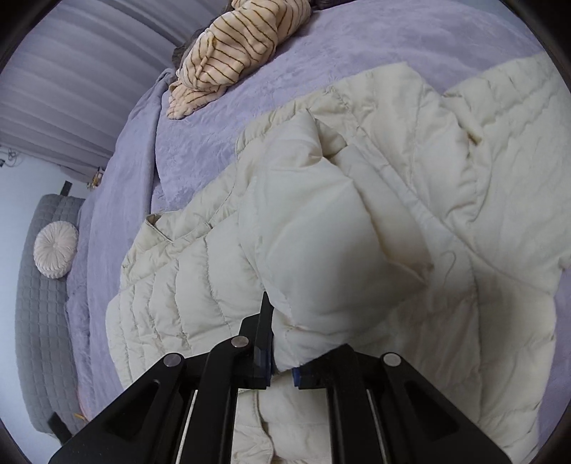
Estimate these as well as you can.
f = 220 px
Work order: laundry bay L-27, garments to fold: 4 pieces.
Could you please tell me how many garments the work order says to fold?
The work order says to fold 4 pieces.
What depth does the camera see pixel x=151, y=91 at?
~80.6 centimeters
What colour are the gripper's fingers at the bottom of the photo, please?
They are black.
which is deeper pixel x=186, y=258 or the cream quilted puffer jacket @ x=446, y=171
Pixel x=186, y=258
Pixel x=124, y=374 vs pixel x=224, y=61: is the first one nearer the camera? Reply YES or NO.
YES
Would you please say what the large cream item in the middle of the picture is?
It is a jacket.
Range to pixel x=448, y=269?
~8.6 centimeters
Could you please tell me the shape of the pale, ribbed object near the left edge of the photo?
It is round.
